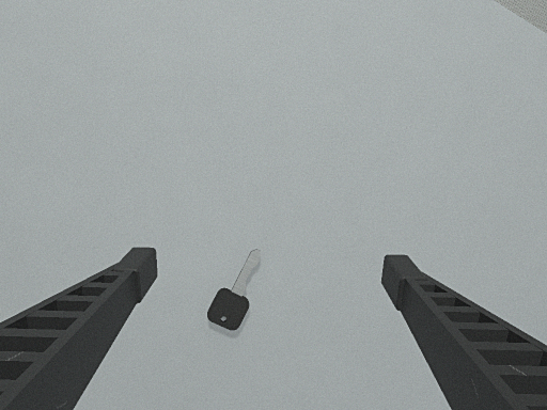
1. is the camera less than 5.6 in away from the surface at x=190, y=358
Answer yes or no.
no
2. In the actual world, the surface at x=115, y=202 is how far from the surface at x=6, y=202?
approx 2.5 in
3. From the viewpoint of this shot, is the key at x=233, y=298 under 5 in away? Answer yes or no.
no
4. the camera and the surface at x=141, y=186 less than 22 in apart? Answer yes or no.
yes
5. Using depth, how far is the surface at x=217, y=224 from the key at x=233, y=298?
Estimated: 2.0 in.
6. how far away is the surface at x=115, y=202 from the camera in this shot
Roughly 9.4 in from the viewpoint.
